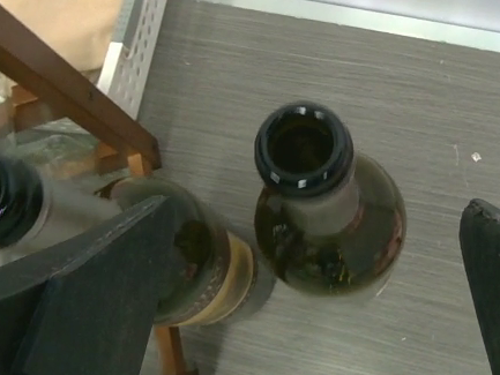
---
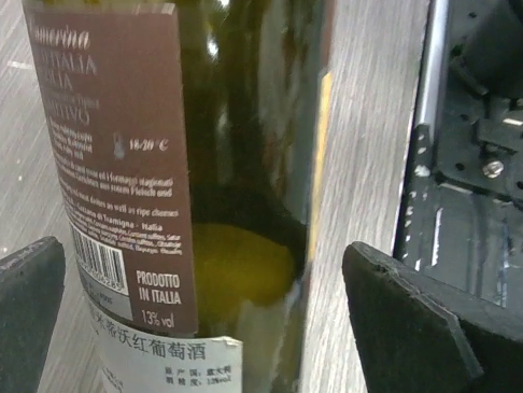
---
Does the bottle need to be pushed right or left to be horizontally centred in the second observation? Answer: Right.
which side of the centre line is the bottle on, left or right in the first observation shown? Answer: Right.
